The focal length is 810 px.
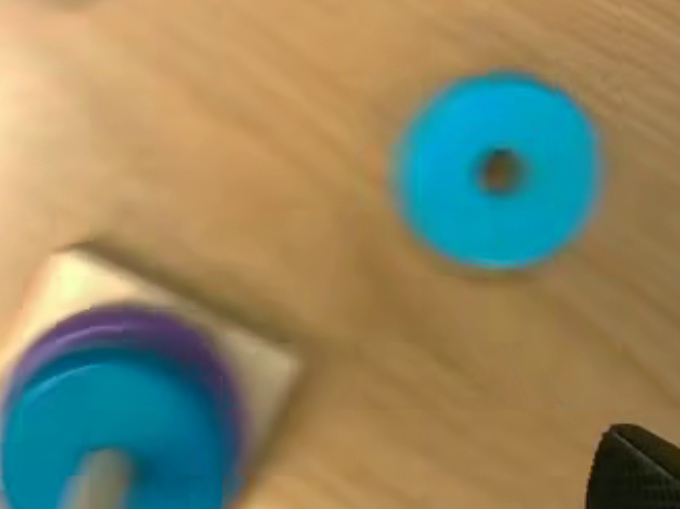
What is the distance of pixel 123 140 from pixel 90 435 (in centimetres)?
9.8

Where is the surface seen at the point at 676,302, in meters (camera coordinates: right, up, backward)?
(0.111, -0.015, -0.293)

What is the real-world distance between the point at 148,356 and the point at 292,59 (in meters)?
0.11

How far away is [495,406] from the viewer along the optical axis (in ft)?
0.95

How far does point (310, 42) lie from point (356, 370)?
111 millimetres

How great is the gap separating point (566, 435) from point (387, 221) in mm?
96

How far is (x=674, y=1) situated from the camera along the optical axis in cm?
27.6

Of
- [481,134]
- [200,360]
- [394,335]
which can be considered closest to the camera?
[200,360]

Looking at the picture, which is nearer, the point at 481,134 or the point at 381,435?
the point at 481,134

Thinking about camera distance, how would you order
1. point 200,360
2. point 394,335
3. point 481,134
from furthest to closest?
point 394,335 → point 481,134 → point 200,360

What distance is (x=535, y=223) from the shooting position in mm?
262

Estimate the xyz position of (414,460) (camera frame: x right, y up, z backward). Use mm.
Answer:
(24, -70, -290)

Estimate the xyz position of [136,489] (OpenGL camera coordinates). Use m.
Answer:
(-0.055, -0.063, -0.216)

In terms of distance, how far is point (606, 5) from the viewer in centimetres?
27.3

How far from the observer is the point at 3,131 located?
254 mm

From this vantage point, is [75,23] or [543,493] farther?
[543,493]

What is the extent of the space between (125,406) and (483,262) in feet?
0.39

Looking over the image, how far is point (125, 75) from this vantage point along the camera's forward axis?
256 mm

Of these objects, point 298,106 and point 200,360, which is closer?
point 200,360

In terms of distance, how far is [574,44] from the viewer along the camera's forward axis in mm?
274

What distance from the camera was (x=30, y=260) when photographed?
0.857 ft

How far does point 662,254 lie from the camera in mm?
289
